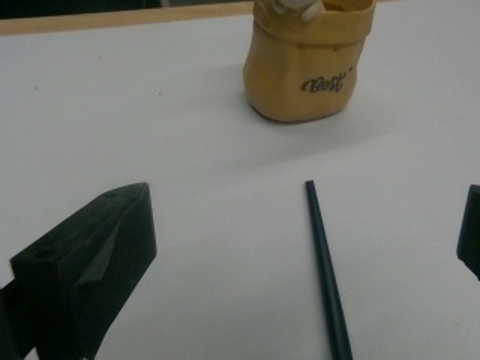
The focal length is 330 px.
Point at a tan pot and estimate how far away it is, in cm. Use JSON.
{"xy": [309, 63], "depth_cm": 20.4}
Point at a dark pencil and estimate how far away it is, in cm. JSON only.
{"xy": [324, 276], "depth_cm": 15.5}
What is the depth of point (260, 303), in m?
0.14
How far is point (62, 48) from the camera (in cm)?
28.5
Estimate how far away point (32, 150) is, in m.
0.20
